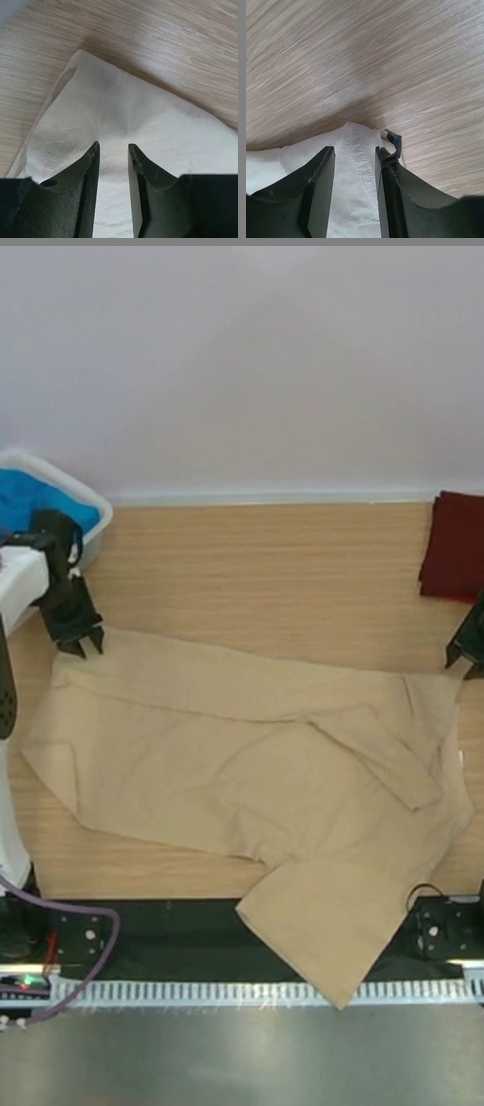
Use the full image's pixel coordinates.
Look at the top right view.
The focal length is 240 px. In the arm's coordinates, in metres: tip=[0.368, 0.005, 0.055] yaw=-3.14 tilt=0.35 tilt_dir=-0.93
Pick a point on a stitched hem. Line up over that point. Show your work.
Stitched hem: pixel (360, 160)
Spot straight below the gripper: (359, 134)
Offset right in the picture ≈ 0.001 m
Offset up in the picture ≈ -0.020 m
Picture right, in the arm's axes = (cos(yaw), sin(yaw)) = (cos(-3.14), sin(-3.14)) = (-1.000, -0.002)
Picture up, in the arm's axes = (-sin(yaw), cos(yaw)) = (0.002, -1.000)
Move = offset right · picture right + offset up · picture up = 0.001 · (-1.000, -0.002) + (-0.020) · (0.002, -1.000) = (-0.001, 0.020) m
Goal = tip + move = (0.368, 0.005) + (-0.001, 0.020) = (0.367, 0.025) m
Distance to move = √((-0.001)² + 0.020²) = 0.02002 m
Lined up already (within 0.02 m)? 0.02002 ≥ 0.02, so no
